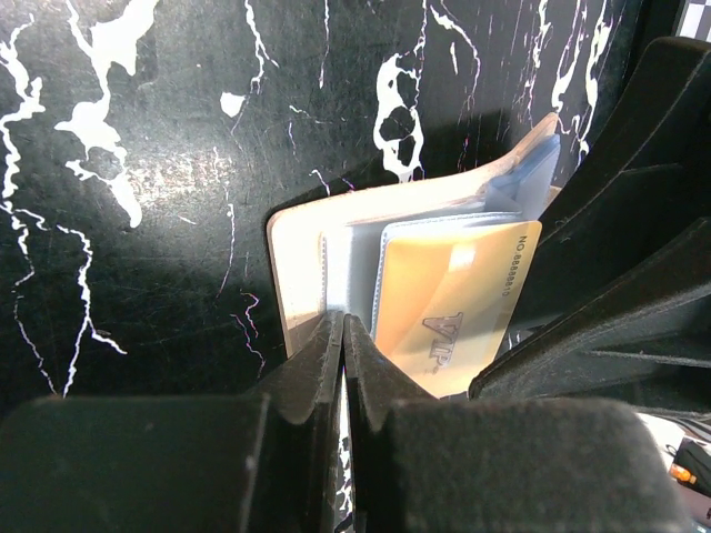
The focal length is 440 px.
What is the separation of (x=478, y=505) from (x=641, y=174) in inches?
5.81

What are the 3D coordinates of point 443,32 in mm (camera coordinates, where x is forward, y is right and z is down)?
(145, 32, -80)

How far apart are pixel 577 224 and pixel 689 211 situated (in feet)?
0.120

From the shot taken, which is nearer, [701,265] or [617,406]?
[617,406]

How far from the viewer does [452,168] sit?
6.94 inches

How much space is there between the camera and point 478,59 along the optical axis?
0.164 meters

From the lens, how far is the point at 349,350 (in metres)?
0.107

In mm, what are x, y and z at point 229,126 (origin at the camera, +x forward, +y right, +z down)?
(104, -28, -34)

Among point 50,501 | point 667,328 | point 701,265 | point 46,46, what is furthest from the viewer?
point 667,328

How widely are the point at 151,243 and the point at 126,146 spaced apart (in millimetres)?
22

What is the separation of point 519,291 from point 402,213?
0.169ft

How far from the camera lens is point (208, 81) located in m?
0.097

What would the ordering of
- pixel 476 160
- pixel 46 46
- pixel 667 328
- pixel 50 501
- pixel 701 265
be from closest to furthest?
pixel 50 501
pixel 46 46
pixel 701 265
pixel 667 328
pixel 476 160

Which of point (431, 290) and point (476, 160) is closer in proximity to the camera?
point (431, 290)

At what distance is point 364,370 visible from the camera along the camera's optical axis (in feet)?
0.303

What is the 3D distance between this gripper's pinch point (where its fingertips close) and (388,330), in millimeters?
17

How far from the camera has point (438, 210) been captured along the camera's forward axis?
15.4 cm

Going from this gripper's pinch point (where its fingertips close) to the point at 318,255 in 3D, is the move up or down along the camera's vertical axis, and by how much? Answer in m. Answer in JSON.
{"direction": "up", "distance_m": 0.023}

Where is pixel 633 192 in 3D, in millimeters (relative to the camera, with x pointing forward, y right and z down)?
(143, 95, -26)

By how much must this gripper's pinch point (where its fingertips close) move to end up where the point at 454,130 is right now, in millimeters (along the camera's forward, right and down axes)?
(20, 44, -73)

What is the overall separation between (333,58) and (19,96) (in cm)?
7.4

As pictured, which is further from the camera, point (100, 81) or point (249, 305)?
point (249, 305)

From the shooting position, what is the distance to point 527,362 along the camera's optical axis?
13.2 cm

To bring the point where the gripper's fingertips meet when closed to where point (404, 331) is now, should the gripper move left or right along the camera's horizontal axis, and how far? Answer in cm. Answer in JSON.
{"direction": "right", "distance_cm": 2.2}

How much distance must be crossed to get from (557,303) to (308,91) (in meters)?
0.121

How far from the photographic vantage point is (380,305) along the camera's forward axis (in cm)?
14.5

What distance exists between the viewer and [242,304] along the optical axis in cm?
12.5
